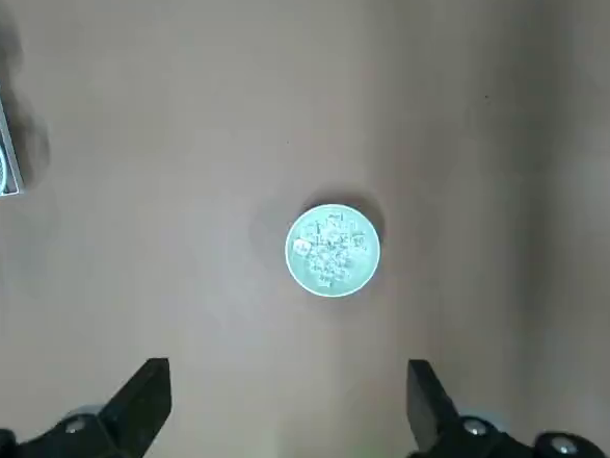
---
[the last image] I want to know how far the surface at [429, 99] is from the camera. 592 mm
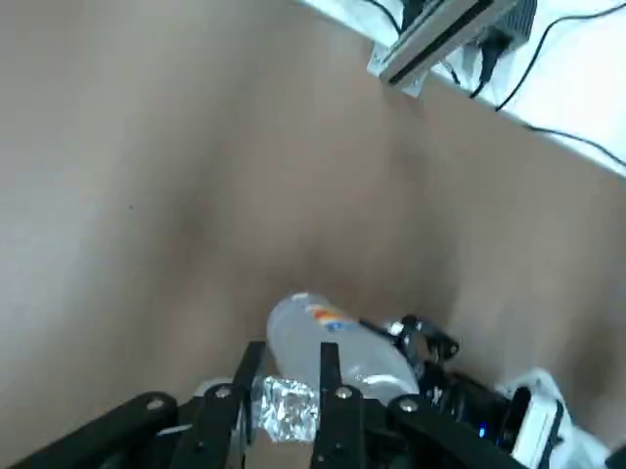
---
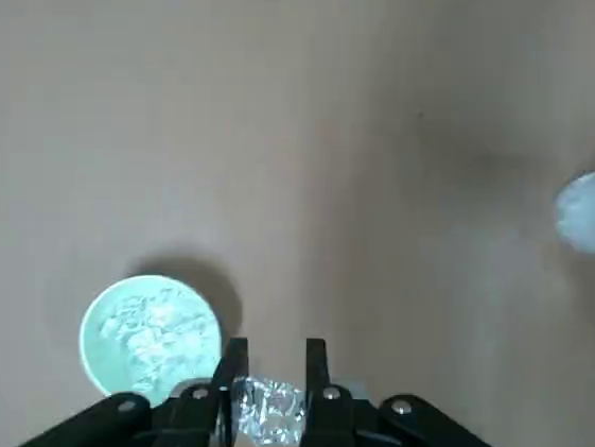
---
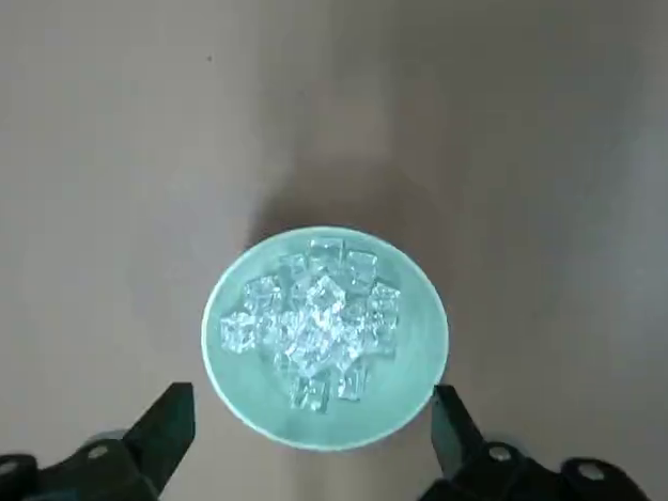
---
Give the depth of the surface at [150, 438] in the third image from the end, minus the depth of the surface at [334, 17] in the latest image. -136 mm
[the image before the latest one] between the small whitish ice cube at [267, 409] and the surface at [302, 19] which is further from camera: The surface at [302, 19]
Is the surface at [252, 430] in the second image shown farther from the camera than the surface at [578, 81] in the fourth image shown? No
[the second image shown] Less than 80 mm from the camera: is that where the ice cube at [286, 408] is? No
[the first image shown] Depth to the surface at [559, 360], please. 636 mm
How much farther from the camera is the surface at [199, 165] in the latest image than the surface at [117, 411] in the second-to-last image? 154 mm
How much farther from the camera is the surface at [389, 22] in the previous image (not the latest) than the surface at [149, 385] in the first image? 314 mm
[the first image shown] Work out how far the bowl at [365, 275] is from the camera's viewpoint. 594 mm
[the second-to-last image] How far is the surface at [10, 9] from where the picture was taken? 422 mm
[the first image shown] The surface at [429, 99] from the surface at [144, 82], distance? 423 mm
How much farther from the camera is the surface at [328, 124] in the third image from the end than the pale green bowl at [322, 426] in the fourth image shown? 210 mm
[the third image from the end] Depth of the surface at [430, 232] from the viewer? 510 mm
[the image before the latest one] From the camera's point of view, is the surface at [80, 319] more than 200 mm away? Yes
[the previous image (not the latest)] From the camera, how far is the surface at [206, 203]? 443 mm
